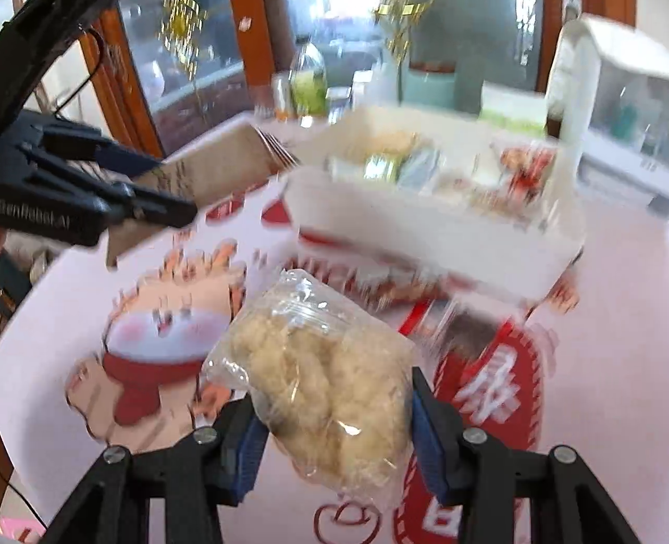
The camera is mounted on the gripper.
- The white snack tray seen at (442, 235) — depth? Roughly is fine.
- 27 cm.
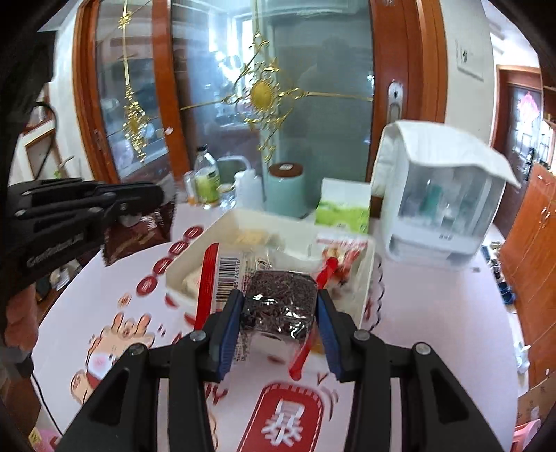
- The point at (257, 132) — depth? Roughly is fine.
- 56 cm.
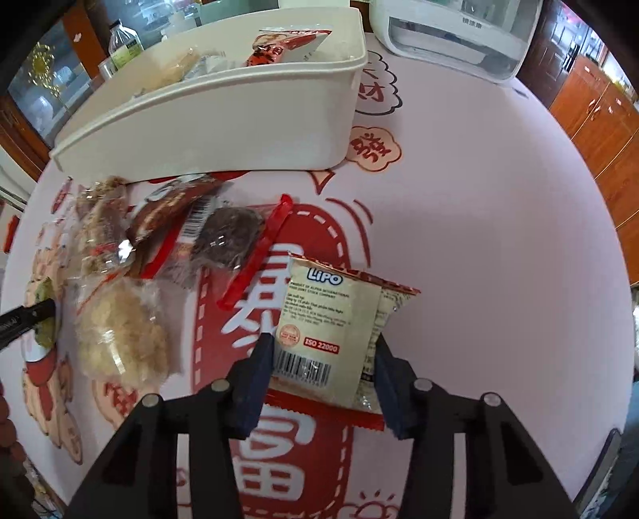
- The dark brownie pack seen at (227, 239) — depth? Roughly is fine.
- 13 cm.
